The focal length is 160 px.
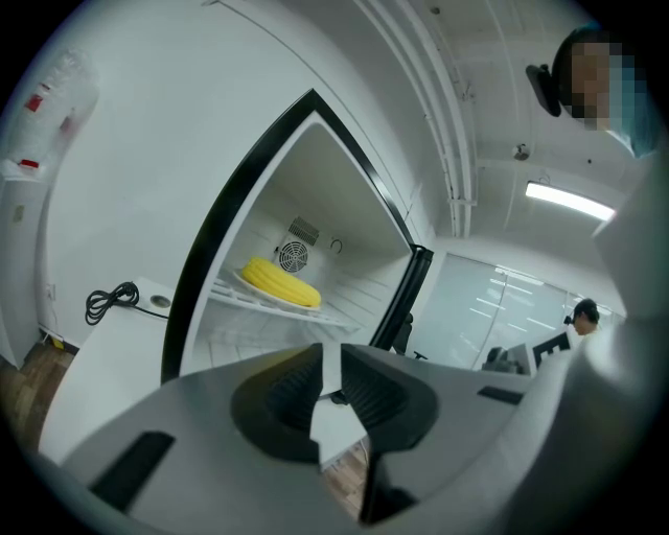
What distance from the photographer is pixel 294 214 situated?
14.88 inches

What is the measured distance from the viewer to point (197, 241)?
0.361ft

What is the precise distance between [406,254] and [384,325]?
0.196m

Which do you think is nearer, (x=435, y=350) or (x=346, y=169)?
(x=346, y=169)

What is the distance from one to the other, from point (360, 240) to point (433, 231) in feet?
9.131

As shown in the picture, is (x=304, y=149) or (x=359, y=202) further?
(x=359, y=202)

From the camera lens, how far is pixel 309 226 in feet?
1.368

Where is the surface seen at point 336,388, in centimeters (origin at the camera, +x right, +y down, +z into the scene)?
(0.7, 31.7, 35.7)

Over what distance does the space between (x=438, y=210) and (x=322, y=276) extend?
2953 millimetres

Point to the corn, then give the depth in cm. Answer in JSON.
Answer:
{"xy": [279, 283], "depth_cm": 25.9}

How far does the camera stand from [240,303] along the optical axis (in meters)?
0.185

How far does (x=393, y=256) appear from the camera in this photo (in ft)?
1.384

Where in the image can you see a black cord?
[110, 302]

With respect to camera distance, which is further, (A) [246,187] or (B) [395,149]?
(B) [395,149]

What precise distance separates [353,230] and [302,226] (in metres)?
0.137

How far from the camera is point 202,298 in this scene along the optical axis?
12.3 cm

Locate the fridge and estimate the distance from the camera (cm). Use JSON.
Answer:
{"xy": [345, 204], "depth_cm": 30.8}

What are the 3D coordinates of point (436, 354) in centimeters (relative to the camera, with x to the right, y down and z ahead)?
(168.6, 142.7, 212.8)

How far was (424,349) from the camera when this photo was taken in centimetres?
227.2

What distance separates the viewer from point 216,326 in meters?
0.316
